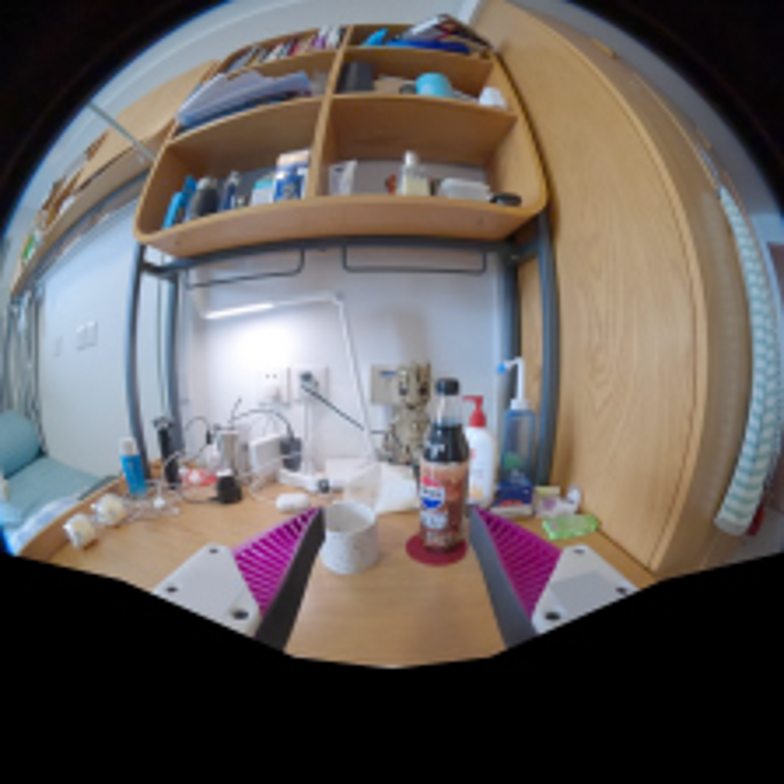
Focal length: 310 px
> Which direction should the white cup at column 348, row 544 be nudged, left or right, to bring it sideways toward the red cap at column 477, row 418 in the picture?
right
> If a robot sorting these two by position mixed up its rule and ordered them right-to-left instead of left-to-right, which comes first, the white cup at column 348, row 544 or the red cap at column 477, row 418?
the red cap
